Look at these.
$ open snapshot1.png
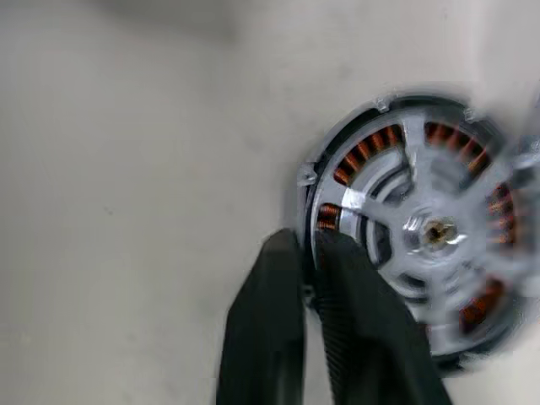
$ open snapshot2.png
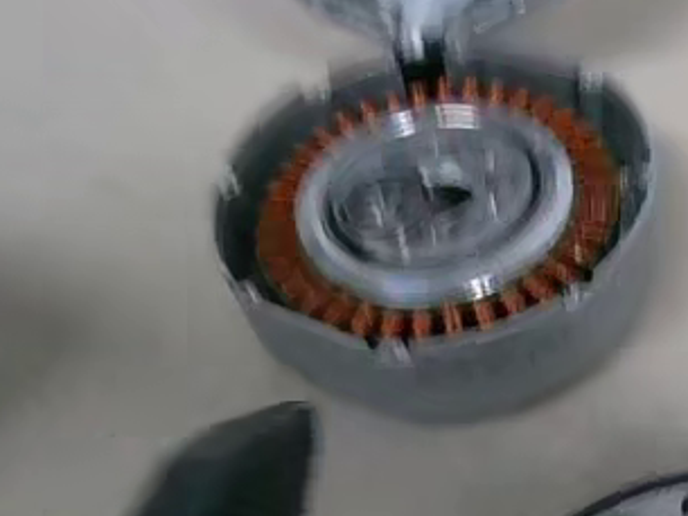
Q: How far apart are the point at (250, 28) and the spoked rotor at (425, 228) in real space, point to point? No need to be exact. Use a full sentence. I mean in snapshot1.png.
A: The real-world distance between the point at (250, 28) and the spoked rotor at (425, 228) is approximately 93 mm.
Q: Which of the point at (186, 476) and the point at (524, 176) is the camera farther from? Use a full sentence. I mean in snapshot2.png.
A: Comparing how far the point at (186, 476) and the point at (524, 176) are from the camera, the farther is the point at (524, 176).
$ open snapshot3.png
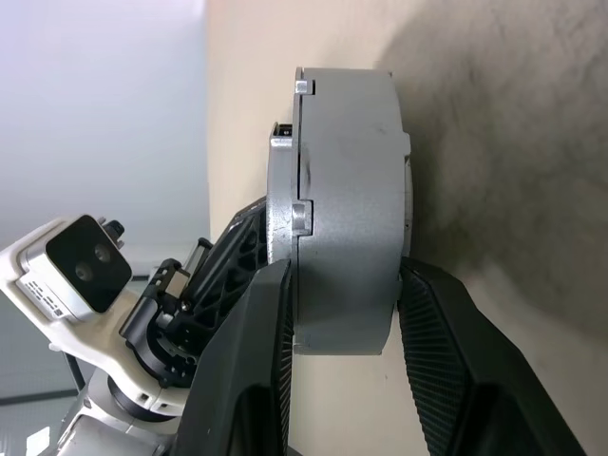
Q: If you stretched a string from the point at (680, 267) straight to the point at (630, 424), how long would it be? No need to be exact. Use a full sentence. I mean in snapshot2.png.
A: The Euclidean distance from the point at (680, 267) to the point at (630, 424) measures 42 mm.
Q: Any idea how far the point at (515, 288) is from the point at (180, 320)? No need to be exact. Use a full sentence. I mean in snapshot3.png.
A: The distance of the point at (515, 288) from the point at (180, 320) is about 133 mm.
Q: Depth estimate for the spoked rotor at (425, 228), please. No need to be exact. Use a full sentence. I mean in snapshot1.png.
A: From where the picture was taken, the spoked rotor at (425, 228) is about 100 mm away.
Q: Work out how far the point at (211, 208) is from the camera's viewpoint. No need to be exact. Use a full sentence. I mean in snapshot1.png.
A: In camera coordinates, the point at (211, 208) has a depth of 116 mm.
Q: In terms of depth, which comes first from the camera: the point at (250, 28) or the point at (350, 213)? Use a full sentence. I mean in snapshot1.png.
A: Checking the point at (250, 28) against the point at (350, 213), the one with less depth is the point at (350, 213).
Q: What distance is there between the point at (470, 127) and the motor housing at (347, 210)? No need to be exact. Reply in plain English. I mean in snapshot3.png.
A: Straight-line distance, the point at (470, 127) to the motor housing at (347, 210): 49 mm.
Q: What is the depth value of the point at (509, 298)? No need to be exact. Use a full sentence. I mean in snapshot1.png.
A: The z-distance from the camera to the point at (509, 298) is 105 mm.
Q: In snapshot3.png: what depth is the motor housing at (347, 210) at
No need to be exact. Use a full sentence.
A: From where the picture was taken, the motor housing at (347, 210) is about 85 mm away.
